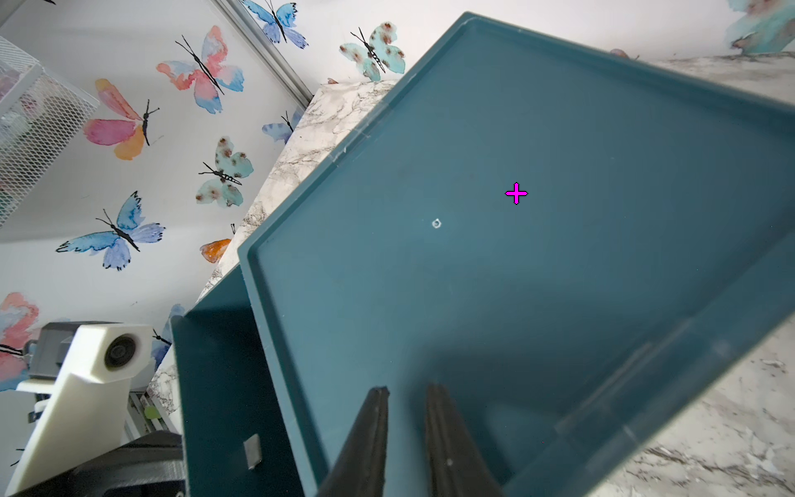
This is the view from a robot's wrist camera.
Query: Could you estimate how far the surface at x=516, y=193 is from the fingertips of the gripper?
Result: Approx. 3.5 inches
